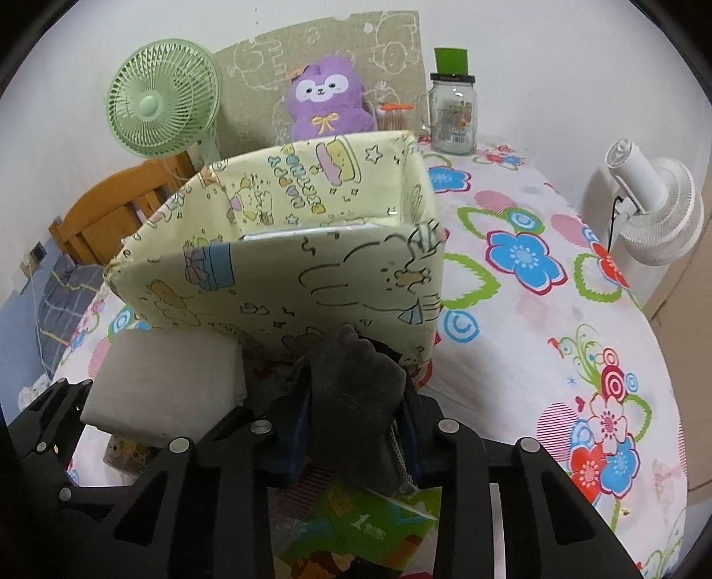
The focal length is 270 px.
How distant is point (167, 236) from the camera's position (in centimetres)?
17.0

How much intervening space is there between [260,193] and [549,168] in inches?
24.71

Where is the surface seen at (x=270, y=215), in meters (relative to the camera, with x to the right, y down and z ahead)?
(-0.081, -0.086, 0.248)

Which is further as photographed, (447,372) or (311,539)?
(447,372)

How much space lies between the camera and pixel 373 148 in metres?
0.193

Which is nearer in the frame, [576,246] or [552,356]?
[552,356]

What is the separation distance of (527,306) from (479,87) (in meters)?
0.481

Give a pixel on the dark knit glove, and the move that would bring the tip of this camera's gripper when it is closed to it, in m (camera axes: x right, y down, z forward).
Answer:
[356,392], offset (0.000, -0.007, -0.039)

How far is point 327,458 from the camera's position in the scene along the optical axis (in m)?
0.095

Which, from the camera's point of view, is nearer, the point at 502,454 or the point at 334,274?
the point at 502,454

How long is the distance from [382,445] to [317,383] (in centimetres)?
3.3

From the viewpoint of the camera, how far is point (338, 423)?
0.298 feet

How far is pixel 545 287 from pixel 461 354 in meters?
0.101

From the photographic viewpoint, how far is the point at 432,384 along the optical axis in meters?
0.152

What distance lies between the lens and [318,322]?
12.9cm

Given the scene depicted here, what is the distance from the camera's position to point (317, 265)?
99 mm

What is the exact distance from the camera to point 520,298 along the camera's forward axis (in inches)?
7.09

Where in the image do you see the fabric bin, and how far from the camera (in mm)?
(285, 285), 109 mm

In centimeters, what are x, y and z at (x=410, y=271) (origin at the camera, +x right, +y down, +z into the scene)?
(2.1, -1.2, 9.8)
